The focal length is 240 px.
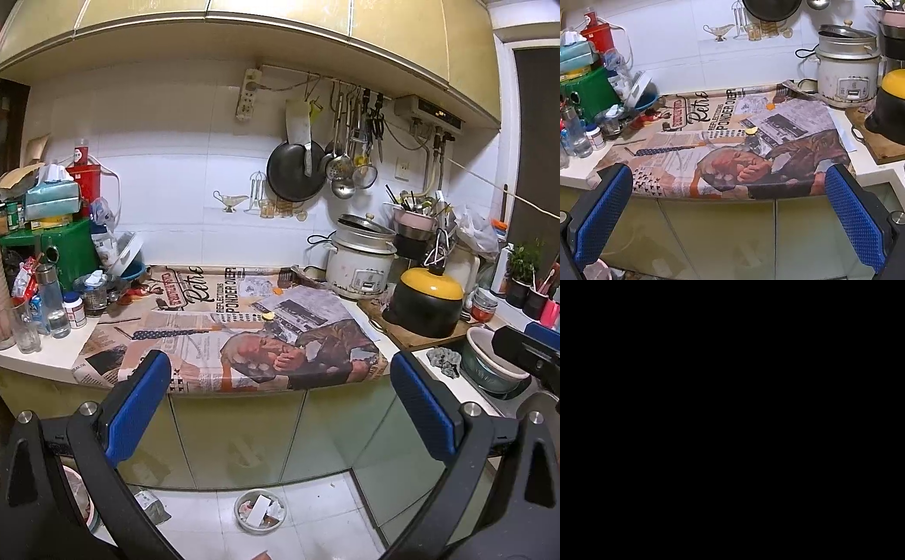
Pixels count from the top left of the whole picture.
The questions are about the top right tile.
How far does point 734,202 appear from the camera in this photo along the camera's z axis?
0.59 m

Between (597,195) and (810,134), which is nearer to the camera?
(597,195)

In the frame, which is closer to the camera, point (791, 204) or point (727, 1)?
point (791, 204)

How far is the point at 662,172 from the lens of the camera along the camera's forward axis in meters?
0.63

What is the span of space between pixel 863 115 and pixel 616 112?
880 millimetres

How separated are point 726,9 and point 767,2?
0.568 ft

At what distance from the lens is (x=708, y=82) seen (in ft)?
3.30

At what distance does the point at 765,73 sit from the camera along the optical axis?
964 mm

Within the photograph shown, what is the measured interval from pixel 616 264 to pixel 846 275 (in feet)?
3.66

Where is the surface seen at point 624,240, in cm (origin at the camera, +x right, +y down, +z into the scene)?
(-42.2, 42.3, 84.2)

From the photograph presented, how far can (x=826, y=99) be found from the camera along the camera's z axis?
802 millimetres

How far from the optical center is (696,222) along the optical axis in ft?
2.25

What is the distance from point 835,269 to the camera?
0.84m

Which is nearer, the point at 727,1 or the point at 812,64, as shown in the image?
the point at 727,1

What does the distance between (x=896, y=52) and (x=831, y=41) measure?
30.2 cm

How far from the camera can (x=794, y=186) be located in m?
0.54

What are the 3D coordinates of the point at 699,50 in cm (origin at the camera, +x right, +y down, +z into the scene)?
(-13.6, -36.7, 93.2)
